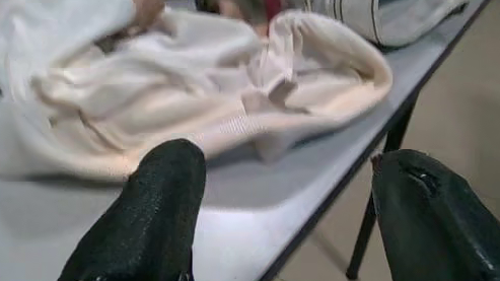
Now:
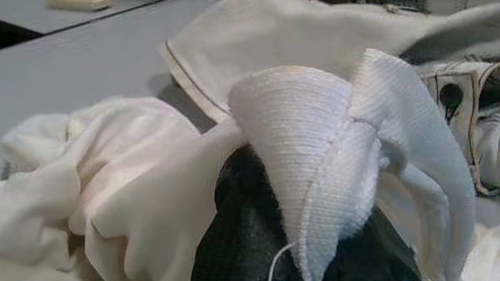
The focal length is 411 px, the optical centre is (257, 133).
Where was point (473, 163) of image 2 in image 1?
[305, 3]
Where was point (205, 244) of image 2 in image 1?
on the gripper
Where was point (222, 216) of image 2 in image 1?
on the gripper
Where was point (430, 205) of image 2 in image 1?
on the gripper
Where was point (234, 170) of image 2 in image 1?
on the gripper
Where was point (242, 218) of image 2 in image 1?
on the gripper
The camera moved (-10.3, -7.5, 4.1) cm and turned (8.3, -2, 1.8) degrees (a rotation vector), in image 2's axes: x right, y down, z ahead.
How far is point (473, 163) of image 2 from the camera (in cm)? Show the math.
In image 1: (305, 3)
Lens distortion: small
With the camera's turn undone = (305, 3) rotated by (-8.3, 2, -1.8) degrees = (315, 64)
Disparity in x = 315 - 473 = -158 px
Pixels from centre = 315 - 257 = 58 px
Depth = (focal length × move right - pixels from centre × move ahead) / disparity = (411 × (-10.3) - 58 × 4.1) / (-158) = (-4233.3 - 237.8) / (-158) = -4471.1 / (-158) = 28.3 cm
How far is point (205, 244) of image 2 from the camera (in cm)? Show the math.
In image 1: it moves with the camera, so can't triangulate
Estimated depth ≈ 6.6 cm
